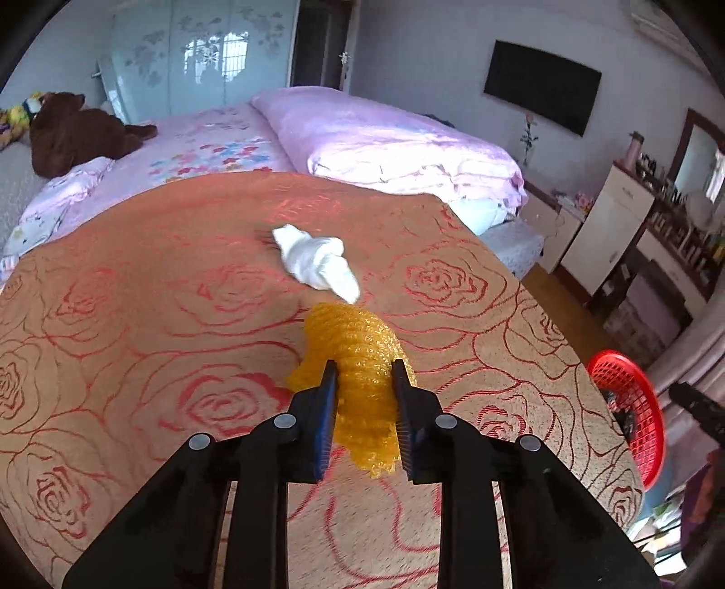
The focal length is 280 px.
Judging by eye, the point at (338,132) is 589 mm from the camera.
Of the point at (235,177) and the point at (324,142), the one with the larger depth is the point at (324,142).
Along the camera's viewing axis, the point at (507,120) is 1596 mm out.
